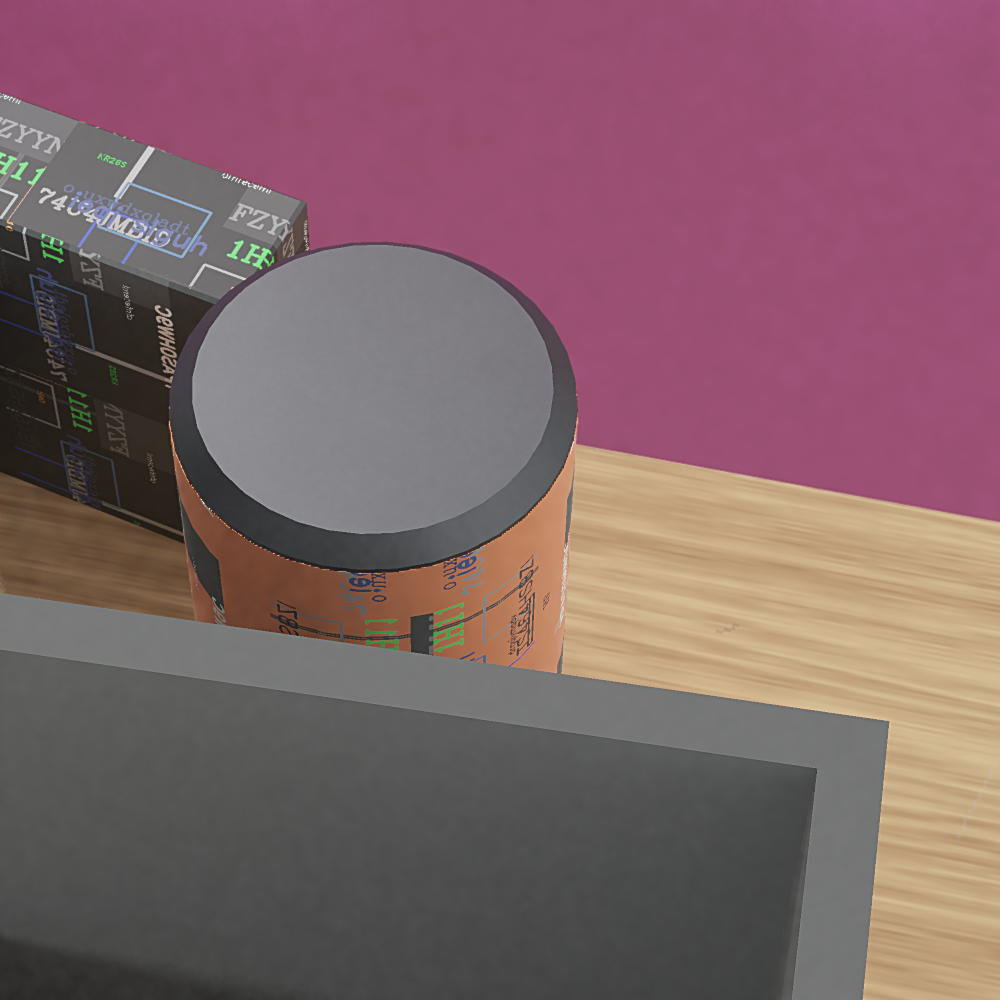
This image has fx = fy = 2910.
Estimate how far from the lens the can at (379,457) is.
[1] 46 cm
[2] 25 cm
1
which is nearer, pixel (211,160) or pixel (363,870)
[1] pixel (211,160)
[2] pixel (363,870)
2
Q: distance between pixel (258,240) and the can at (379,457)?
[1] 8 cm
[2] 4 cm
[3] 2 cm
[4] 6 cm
1
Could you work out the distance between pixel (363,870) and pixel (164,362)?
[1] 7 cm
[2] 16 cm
2
